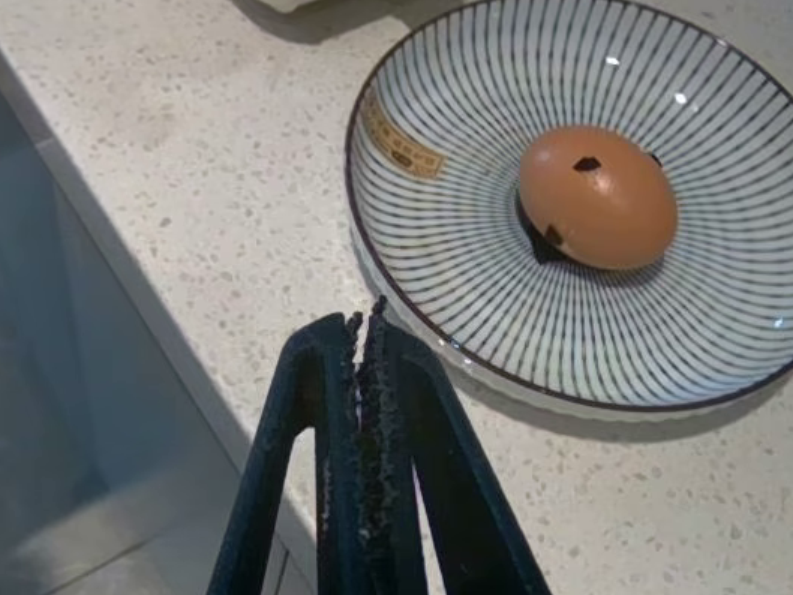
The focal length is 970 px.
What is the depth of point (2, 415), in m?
1.220
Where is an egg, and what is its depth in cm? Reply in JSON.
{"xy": [598, 203], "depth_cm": 32.0}
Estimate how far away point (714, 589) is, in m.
0.311
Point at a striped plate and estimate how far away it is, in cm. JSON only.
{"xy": [666, 337], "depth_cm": 34.1}
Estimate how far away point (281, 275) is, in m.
0.352
